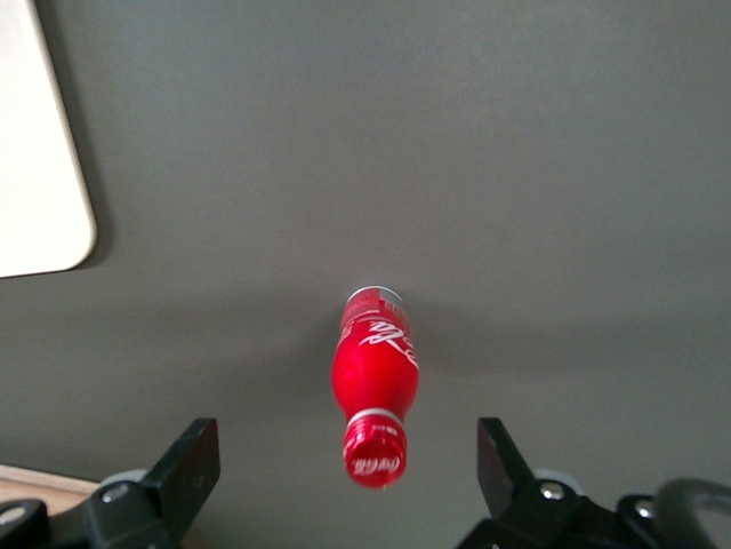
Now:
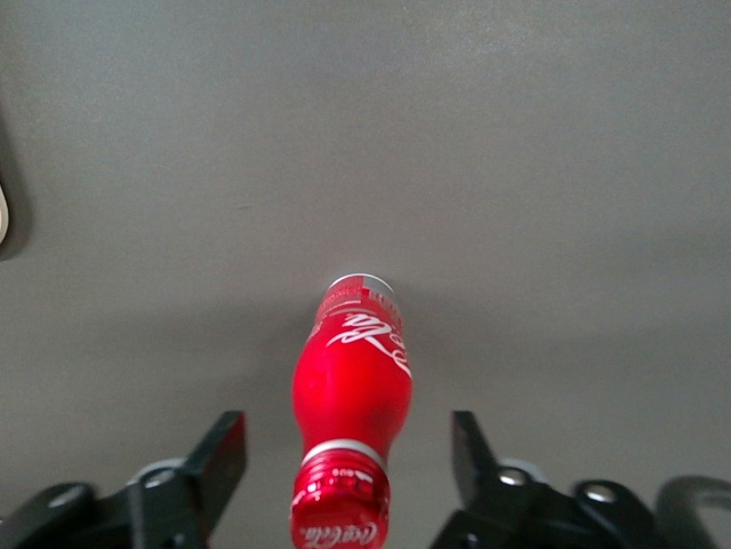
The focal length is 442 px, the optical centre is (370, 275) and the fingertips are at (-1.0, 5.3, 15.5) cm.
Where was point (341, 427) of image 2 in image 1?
[372, 400]
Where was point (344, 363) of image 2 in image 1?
[372, 358]
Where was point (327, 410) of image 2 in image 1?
[361, 390]
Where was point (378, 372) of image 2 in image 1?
[396, 365]
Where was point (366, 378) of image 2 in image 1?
[387, 369]
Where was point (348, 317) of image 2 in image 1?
[372, 324]
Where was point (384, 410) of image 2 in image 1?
[400, 390]
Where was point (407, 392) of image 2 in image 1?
[415, 379]
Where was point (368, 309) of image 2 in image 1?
[386, 317]
